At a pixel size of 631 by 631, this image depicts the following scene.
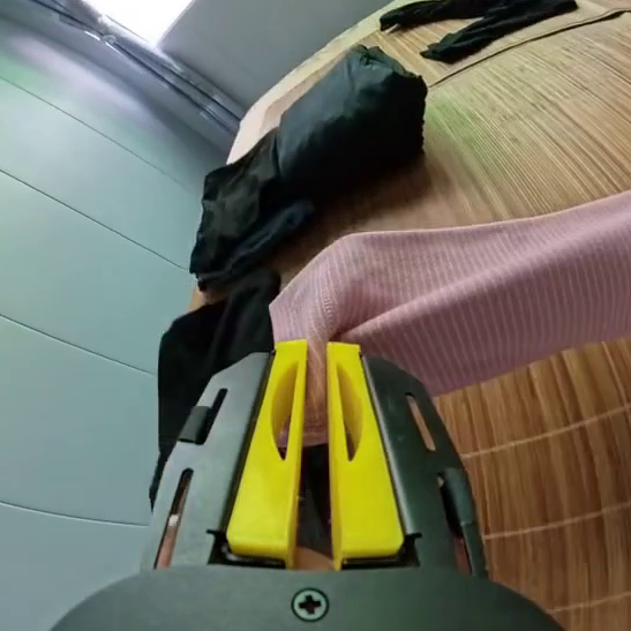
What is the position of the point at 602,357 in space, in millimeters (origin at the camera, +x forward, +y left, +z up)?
(221, -257, -29)

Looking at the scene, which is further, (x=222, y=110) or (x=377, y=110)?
(x=222, y=110)

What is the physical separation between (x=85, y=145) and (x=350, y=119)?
67.52 inches

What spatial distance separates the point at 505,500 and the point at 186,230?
6.285 feet

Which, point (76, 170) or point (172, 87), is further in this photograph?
point (172, 87)

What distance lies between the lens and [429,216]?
0.42 m

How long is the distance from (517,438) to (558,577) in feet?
0.43

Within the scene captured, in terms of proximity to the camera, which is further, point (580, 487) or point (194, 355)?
point (194, 355)

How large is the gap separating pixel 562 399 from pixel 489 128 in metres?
0.40

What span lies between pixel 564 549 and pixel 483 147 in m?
0.49

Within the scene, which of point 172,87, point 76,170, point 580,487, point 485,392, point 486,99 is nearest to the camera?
point 580,487

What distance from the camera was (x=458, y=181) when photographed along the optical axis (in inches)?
16.24

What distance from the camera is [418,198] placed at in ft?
1.47

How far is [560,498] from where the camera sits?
19.7 centimetres

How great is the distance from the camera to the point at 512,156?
36.9cm

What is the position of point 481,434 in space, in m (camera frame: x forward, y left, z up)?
(0.268, -0.157, -0.108)

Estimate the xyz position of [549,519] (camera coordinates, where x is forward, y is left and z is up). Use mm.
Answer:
(194, -199, -164)

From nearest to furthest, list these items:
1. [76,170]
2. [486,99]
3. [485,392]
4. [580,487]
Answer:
[580,487] → [485,392] → [486,99] → [76,170]

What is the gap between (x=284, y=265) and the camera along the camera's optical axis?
0.59m

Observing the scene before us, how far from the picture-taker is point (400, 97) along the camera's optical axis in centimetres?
42.8

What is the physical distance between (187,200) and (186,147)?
0.49m

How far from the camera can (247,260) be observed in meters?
0.60

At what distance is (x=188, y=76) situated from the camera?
1.80 metres
